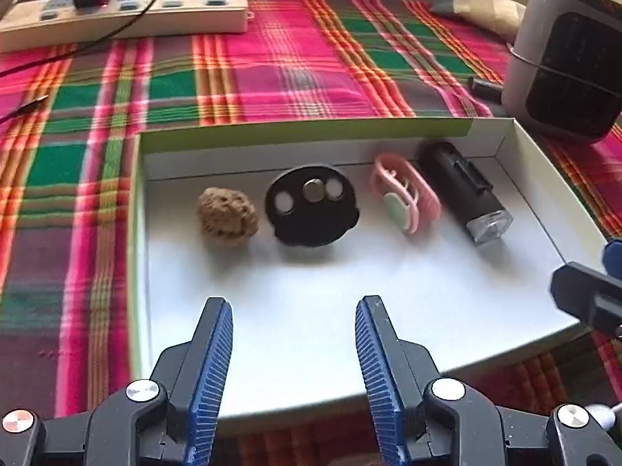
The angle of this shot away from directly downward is 40°.
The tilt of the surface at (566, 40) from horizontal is 84°.
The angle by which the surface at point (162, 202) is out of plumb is 89°.
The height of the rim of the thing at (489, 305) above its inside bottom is 32 millimeters.
